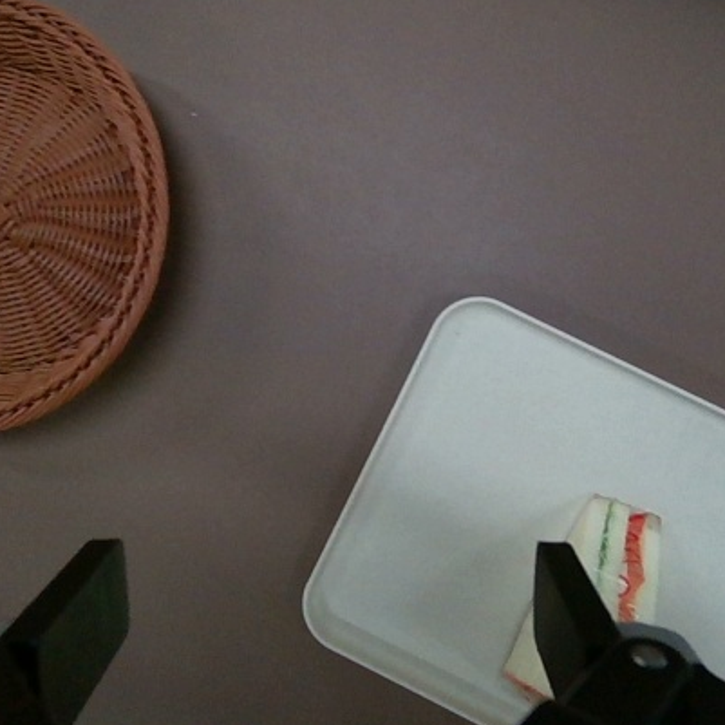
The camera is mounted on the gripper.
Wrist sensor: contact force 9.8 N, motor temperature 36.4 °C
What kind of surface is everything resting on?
A plain, smooth grey-brown surface
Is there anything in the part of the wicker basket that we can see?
No, the visible part of the basket is empty.
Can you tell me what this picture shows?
Seen from above, a robot's dark gripper fingers reach over a grey-brown surface with a round brown wicker basket and a pale tray holding a sandwich wedge.
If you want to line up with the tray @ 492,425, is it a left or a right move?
right
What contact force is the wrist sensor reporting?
9.8 N
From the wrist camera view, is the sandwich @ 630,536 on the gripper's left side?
no
